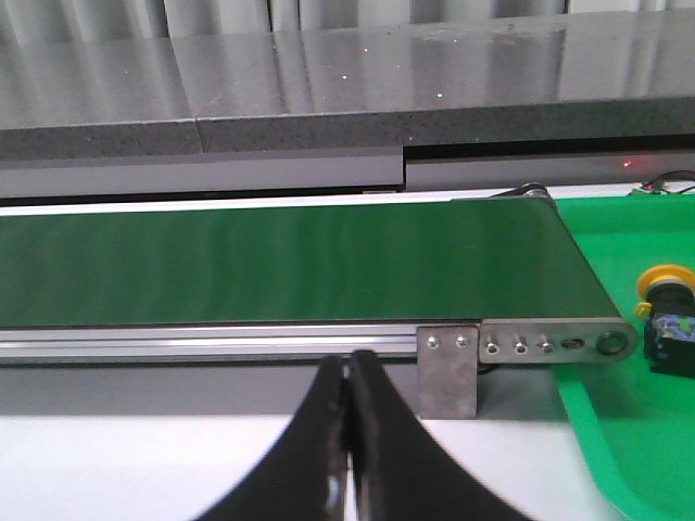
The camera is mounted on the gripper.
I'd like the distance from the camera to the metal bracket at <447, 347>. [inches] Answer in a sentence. The z-distance from the camera to the metal bracket at <447, 347> is 11.3 in.
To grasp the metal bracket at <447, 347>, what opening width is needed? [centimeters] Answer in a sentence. To fit around the metal bracket at <447, 347>, the fingers should spread 3.1 cm.
